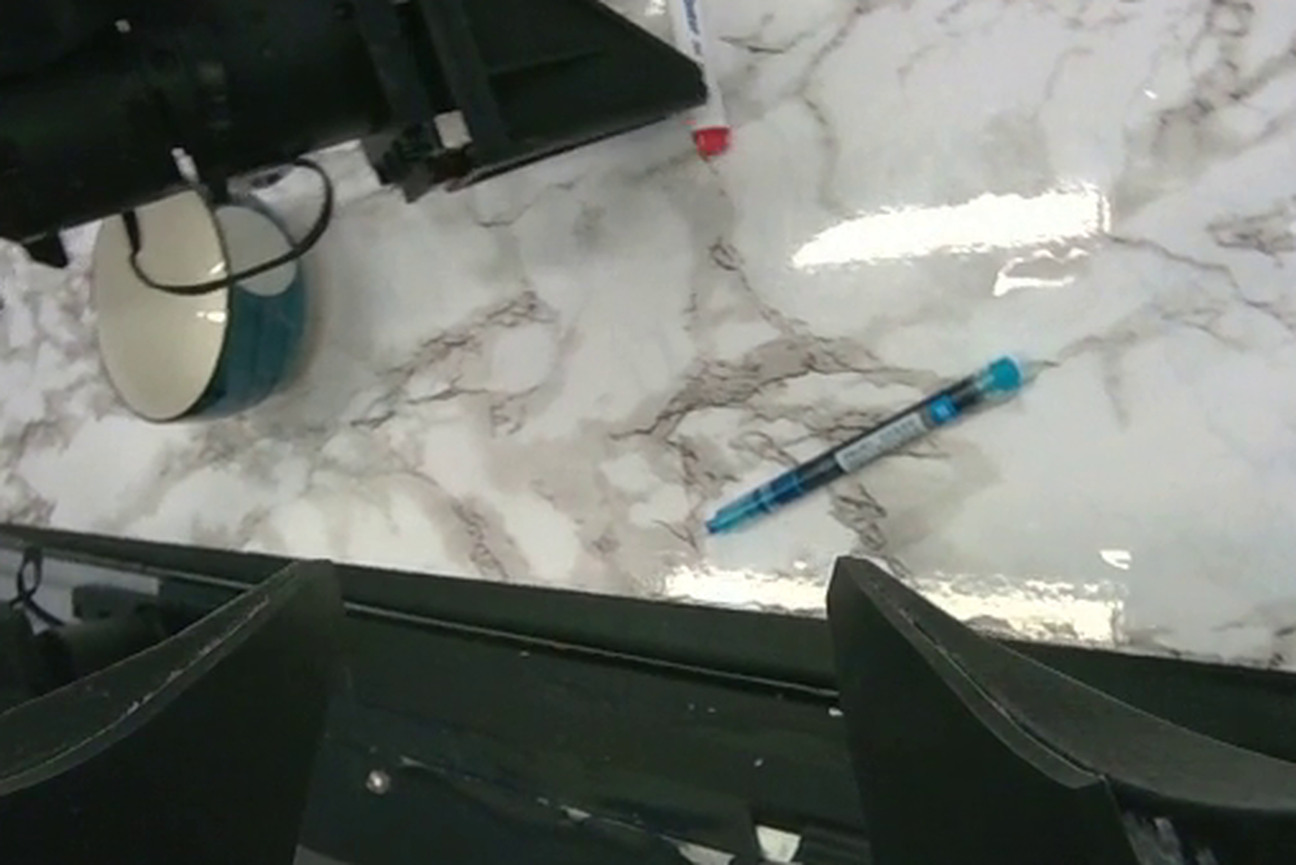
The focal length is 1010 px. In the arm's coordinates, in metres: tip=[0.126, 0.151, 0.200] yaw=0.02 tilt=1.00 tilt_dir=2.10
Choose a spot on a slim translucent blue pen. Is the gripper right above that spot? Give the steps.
Slim translucent blue pen: pixel (1003, 376)
Spot straight below the gripper: (983, 495)
Offset right in the image ≈ 0.008 m
Offset up in the image ≈ 0.035 m
Image right, in the arm's axes = (cos(yaw), sin(yaw)) = (cos(0.02), sin(0.02)) = (1.000, 0.020)
Image up, in the arm's axes = (-sin(yaw), cos(yaw)) = (-0.020, 1.000)
Move = offset right · image right + offset up · image up = 0.008 · (1.000, 0.020) + 0.035 · (-0.020, 1.000) = (0.007, 0.035) m
Target = tip + move = (0.126, 0.151) + (0.007, 0.035) = (0.133, 0.186) m
Distance to move = √(0.007² + 0.035²) = 0.036 m
Lined up (within 0.02 m)? 0.036 ≥ 0.02, so no
